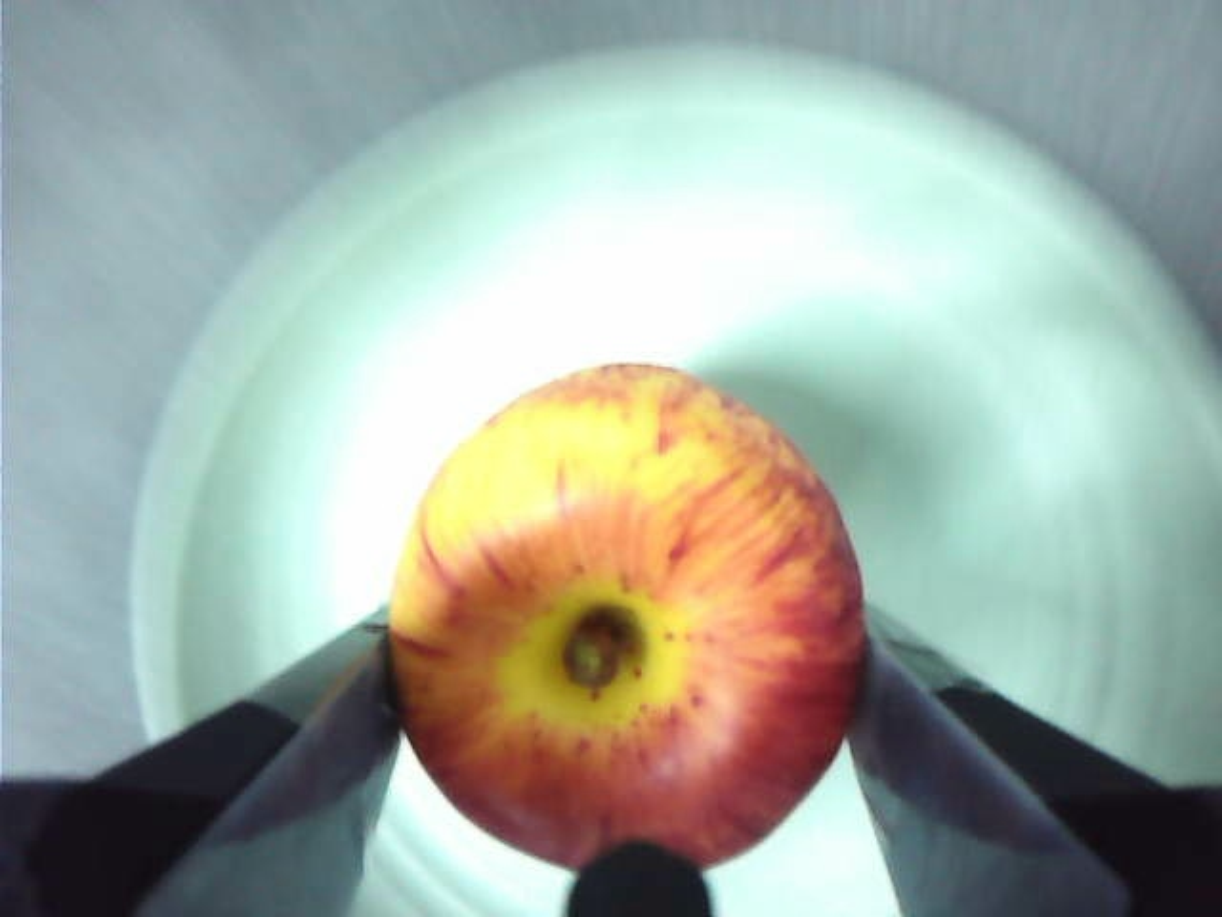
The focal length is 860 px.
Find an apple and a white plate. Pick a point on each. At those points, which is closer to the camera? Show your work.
Apple: at (631, 635), depth ≈ 10.9 cm
White plate: at (808, 234), depth ≈ 16.9 cm
Comparison: 10.9 < 16.9
Closer: apple
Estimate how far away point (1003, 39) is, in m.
0.176
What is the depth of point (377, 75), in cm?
20.2
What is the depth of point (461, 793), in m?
0.110
